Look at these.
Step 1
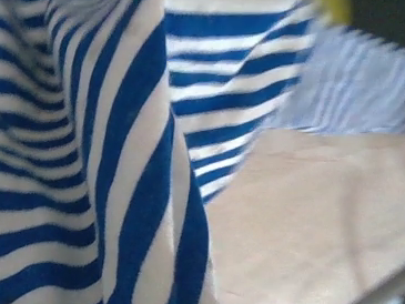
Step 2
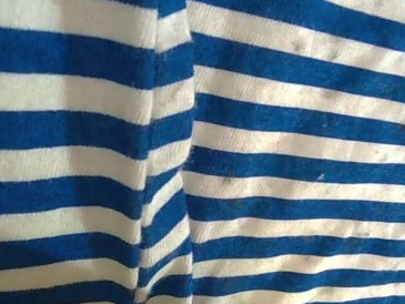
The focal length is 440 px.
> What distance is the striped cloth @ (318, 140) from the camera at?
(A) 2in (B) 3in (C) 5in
(B) 3in
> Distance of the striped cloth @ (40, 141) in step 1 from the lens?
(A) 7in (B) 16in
(A) 7in
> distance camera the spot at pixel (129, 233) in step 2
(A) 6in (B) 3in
(B) 3in
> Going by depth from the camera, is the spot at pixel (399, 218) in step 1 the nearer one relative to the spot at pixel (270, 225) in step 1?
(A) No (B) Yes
(A) No
